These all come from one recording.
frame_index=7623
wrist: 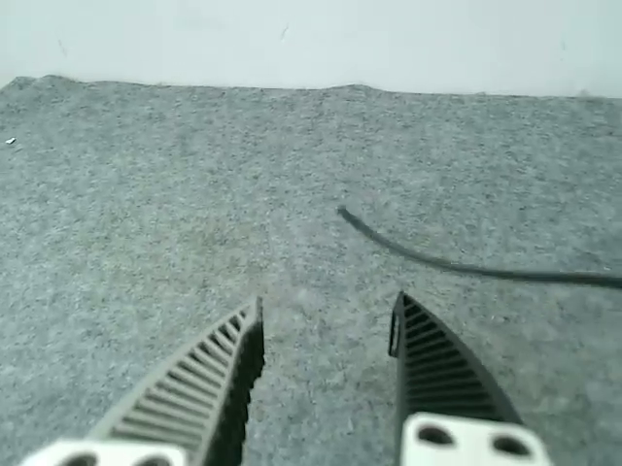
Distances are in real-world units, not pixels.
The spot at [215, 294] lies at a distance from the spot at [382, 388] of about 0.107 meters.
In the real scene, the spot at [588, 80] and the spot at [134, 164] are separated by 0.363 meters, point to point.
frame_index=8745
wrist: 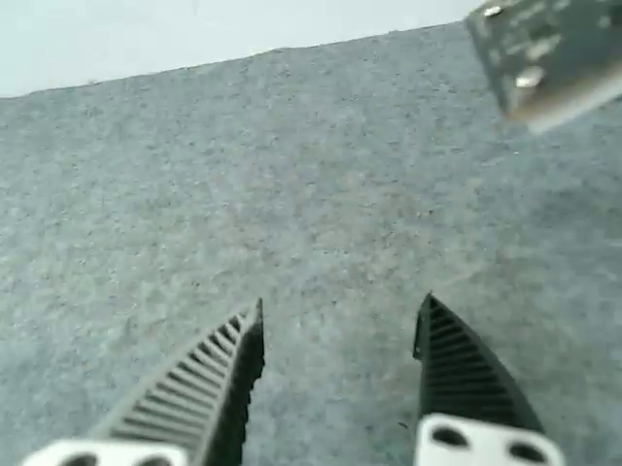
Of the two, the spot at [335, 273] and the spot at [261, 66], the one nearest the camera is the spot at [335, 273].
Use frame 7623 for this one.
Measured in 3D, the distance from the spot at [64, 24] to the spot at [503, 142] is 0.404 meters.
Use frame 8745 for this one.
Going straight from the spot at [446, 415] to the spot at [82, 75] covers 0.477 meters.
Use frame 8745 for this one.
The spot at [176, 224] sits 0.280 meters from the camera.
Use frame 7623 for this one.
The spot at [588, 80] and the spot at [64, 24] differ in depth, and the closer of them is the spot at [588, 80].
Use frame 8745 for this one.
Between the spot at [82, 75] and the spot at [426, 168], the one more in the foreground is the spot at [426, 168].
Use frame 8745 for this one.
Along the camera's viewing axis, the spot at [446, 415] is 0.080 meters out.
